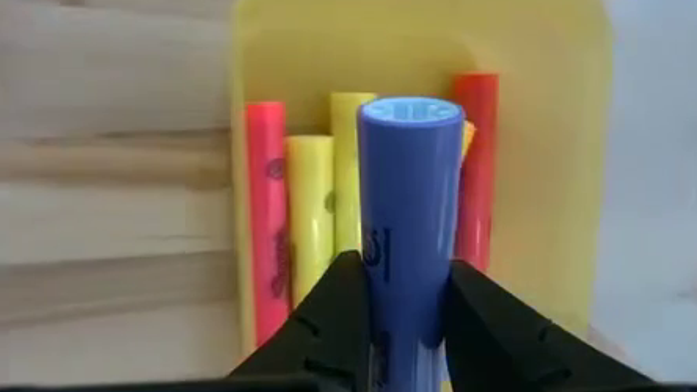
<question>camera to the purple-blue marker at pixel (x=407, y=243) longer than camera to pixel (x=589, y=121)?
[1] No
[2] Yes</question>
<answer>1</answer>
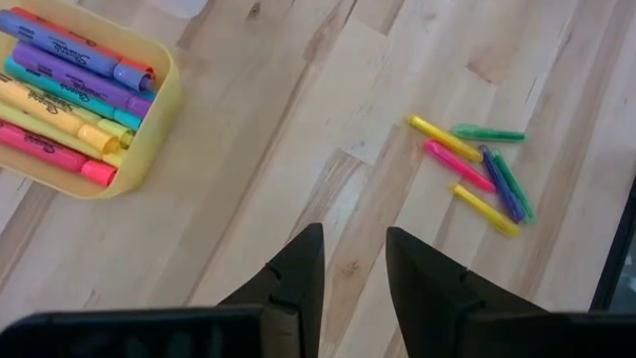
<question>camera to the yellow bin at pixel (x=146, y=136) longer than camera to pixel (x=551, y=26)?
[1] No
[2] Yes</question>
<answer>1</answer>
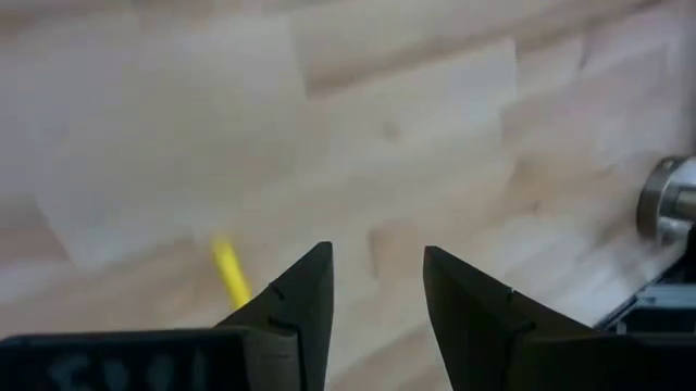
<question>camera to pixel (x=168, y=57) longer than camera to pixel (x=273, y=99)?
[1] Yes
[2] No</question>
<answer>2</answer>
